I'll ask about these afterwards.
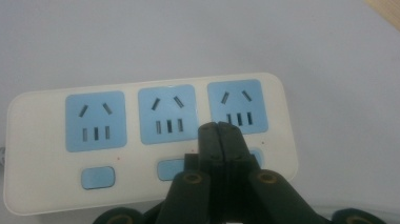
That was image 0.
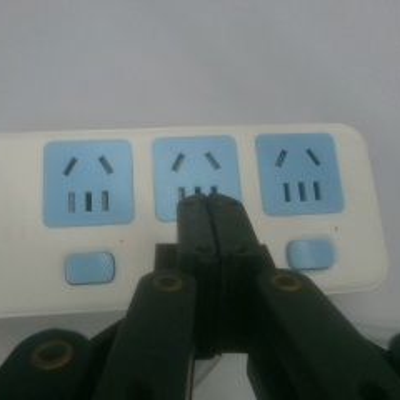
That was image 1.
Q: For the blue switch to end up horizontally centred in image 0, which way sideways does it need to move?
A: right
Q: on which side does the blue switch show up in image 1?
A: left
